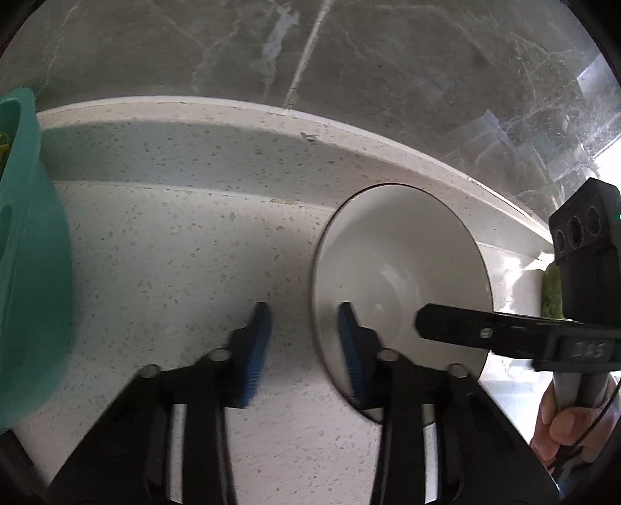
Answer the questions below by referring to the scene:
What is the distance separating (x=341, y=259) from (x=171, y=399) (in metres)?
0.12

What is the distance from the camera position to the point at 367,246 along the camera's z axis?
6.18 inches

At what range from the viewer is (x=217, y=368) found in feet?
0.25

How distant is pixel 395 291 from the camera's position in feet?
0.54

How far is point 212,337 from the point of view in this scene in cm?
13.3

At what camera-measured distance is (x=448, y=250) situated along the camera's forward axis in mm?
154

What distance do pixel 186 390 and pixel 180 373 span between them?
0.034 ft

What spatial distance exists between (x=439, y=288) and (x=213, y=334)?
16.3cm

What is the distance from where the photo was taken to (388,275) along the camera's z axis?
6.45 inches

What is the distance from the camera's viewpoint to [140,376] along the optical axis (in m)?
0.07

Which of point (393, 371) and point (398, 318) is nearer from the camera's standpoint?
point (393, 371)

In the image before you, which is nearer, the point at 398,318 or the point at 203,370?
the point at 203,370

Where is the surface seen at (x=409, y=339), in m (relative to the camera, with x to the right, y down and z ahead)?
(0.075, 0.061, 0.154)

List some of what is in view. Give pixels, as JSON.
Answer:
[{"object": "teal colander", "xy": [27, 253]}, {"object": "grey marble wall", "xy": [388, 78]}, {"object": "speckled bench", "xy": [175, 253]}]

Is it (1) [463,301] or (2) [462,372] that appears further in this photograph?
(1) [463,301]

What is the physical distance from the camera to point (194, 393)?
2.46 inches

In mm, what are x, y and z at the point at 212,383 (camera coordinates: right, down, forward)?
(-30, 42, 68)
